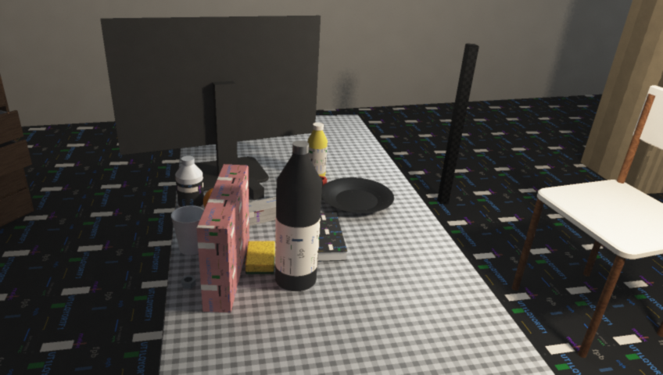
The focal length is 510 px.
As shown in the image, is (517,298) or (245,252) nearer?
(245,252)

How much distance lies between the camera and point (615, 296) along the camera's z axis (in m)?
2.11

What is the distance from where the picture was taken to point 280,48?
4.537 ft

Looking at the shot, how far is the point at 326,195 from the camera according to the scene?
1.38 m

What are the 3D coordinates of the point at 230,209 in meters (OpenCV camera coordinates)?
(-0.188, 0.041, 0.941)

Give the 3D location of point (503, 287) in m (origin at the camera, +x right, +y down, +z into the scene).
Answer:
(0.717, 0.420, 2.115)

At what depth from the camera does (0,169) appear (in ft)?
6.95

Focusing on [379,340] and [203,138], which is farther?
[203,138]

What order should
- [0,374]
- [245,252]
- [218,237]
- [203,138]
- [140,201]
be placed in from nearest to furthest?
[218,237], [245,252], [203,138], [0,374], [140,201]

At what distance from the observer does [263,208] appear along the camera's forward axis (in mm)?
1251

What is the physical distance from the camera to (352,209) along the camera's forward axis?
1.34 meters

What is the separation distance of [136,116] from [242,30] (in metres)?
0.35

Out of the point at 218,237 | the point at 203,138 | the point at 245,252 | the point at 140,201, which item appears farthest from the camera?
the point at 140,201

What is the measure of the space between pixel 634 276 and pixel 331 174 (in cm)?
158.0

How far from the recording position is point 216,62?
1326 mm

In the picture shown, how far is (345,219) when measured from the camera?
1.30 m

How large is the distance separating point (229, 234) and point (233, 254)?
0.236 ft

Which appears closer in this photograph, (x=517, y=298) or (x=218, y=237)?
(x=218, y=237)

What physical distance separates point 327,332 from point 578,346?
4.294 feet

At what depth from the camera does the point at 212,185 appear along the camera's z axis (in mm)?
1402

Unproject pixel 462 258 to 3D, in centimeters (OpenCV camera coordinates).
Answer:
(30.6, 16.5, 118.4)

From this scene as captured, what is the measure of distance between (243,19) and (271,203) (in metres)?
0.48

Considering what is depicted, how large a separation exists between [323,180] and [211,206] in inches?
21.73
